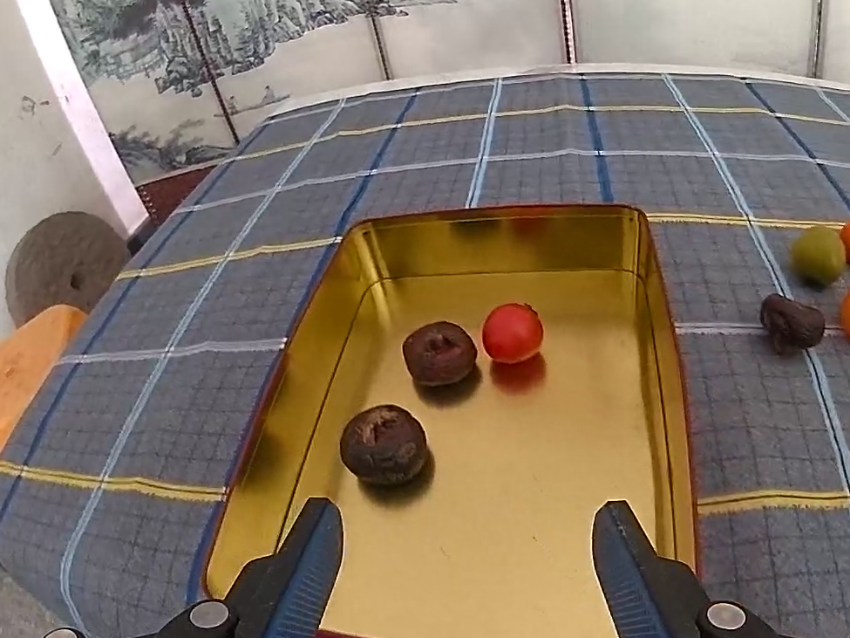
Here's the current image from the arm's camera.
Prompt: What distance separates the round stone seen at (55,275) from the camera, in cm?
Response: 121.8 centimetres

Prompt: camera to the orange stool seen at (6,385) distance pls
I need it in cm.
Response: 64.7 centimetres

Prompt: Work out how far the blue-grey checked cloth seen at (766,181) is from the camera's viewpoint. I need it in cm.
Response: 37.1 centimetres

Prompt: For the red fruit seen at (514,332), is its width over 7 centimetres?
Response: No

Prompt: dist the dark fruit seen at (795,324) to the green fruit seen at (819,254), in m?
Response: 0.073 metres

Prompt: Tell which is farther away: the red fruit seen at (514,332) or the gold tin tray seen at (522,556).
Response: The red fruit

